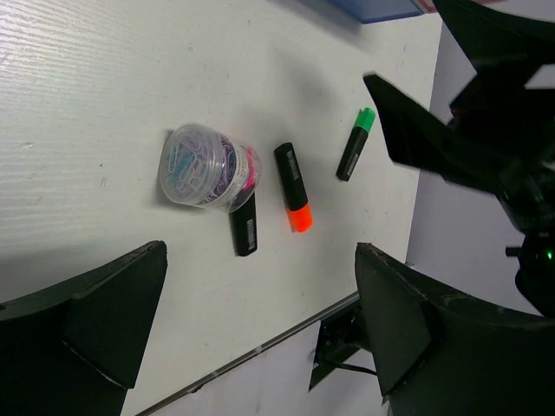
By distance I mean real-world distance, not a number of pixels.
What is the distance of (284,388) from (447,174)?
36.4cm

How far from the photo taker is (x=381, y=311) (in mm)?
113

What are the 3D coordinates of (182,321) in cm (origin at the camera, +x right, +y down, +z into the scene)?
(-8.1, 10.1, 31.0)

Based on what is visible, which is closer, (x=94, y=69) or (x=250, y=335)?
(x=94, y=69)

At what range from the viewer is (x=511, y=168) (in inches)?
8.13

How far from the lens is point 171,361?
309mm

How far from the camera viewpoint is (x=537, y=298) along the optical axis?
296 mm

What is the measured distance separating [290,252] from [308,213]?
5.4cm

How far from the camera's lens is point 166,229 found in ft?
0.912

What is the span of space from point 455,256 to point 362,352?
0.290m

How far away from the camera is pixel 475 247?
27.60 inches

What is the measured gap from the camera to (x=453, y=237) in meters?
0.727

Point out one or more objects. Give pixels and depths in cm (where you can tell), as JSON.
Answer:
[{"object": "clear tub", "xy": [201, 166]}, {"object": "orange highlighter", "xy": [294, 185], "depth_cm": 37.3}, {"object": "pink-capped highlighter", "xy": [246, 230], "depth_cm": 33.0}]

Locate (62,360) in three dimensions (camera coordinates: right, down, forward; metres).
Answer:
(-0.048, 0.034, 0.078)

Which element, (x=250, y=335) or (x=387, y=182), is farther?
(x=387, y=182)

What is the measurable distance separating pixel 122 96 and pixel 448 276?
0.746 metres

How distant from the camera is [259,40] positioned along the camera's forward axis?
0.313 meters

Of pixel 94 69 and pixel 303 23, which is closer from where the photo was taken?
pixel 94 69
